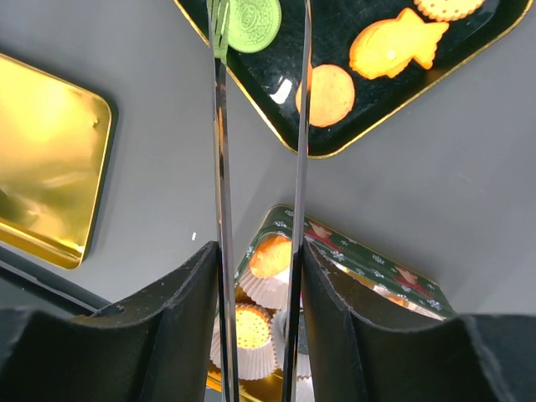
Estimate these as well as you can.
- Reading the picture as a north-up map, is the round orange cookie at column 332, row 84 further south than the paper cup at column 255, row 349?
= no
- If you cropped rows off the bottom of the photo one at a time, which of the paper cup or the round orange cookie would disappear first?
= the paper cup
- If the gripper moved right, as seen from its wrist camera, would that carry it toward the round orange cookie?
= yes
